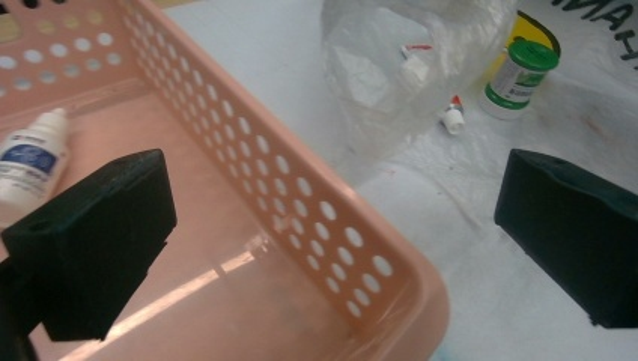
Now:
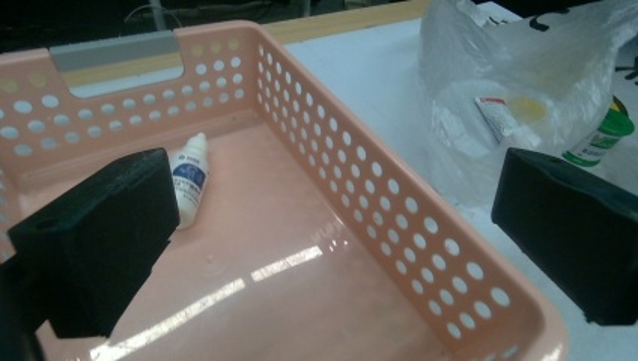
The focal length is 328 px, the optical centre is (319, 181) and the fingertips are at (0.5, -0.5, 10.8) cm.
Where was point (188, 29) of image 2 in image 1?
out of view
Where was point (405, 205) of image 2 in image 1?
[300, 188]
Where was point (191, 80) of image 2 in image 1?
[36, 43]
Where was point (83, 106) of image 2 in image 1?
out of view
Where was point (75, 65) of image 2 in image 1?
out of view
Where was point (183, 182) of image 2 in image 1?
[15, 168]
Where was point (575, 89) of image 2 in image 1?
[473, 6]
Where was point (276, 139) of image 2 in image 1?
[167, 113]
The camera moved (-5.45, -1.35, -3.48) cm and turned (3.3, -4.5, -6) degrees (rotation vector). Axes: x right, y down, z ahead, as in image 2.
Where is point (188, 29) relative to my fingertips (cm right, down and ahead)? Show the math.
Match in image 1: out of view, so can't triangulate
Depth ≈ 24.8 cm
Right of the camera = (x - centre x) × depth / focal length = (188 - 319) × 24.8 / 328 = -9.9 cm
Down from the camera = (y - centre y) × depth / focal length = (29 - 181) × 24.8 / 328 = -11.5 cm
Offset = (right, down, depth) - fingertips = (-9.9, -11.5, 24.8) - (0.5, -0.5, 10.8) = (-10.4, -11.0, 14.0) cm
Between the fingers? no
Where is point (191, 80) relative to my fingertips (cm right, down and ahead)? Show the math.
Match in image 1: (36, 43)
Lens distortion: small
Corrected for the turn = (36, 43) rotated by (-3.3, 4.5, 6) degrees = (97, 47)
Shift in x = 97 - 191 = -94 px
Pixels from centre = 97 - 319 = -222 px
Depth = (focal length × move right - pixels from centre × move ahead) / shift = (328 × (-5.45) - (-222) × (-3.48)) / (-94) = (-1787.6 - 772.56) / (-94) = -2560.16 / (-94) = 27.2 cm
Right of the camera = (x - centre x) × depth / focal length = (191 - 319) × 27.2 / 328 = -10.6 cm
Down from the camera = (y - centre y) × depth / focal length = (80 - 181) × 27.2 / 328 = -8.4 cm
Offset = (right, down, depth) - fingertips = (-10.6, -8.4, 27.2) - (0.5, -0.5, 10.8) = (-11.1, -7.9, 16.4) cm
Between the fingers? no
